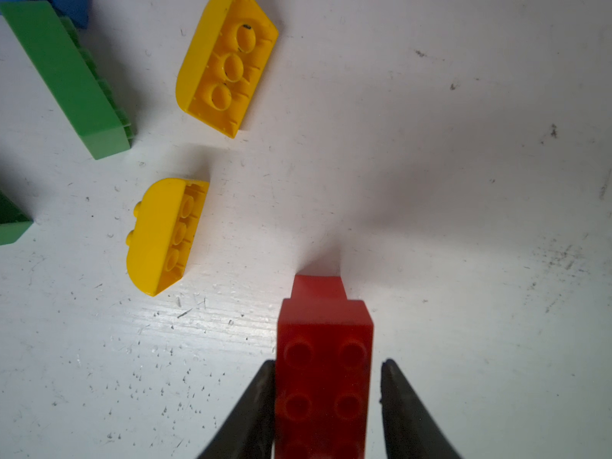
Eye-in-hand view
[request] which way to nudge the arm for the green brick at <44, 32>, left or right
[reply] Easy: left.
[request] How far is the red lego brick at <325, 324> laterally from where the fingertips are? (Unit: mm)
[reply] Something like 2 millimetres to the left.
[request] In the camera on the hand, the red lego brick at <325, 324> is how much up or down from the gripper center line? (Unit: mm)
[reply] Just 26 millimetres up.
[request] How far does the arm still need to advance before the fingertips are even with the green brick at <44, 32>? (Unit: mm)
[reply] 88 millimetres or so.
[request] In the gripper's frame, what's the up/down move from the current aim to the green brick at <44, 32>? (Unit: mm)
[reply] You need 111 millimetres up.
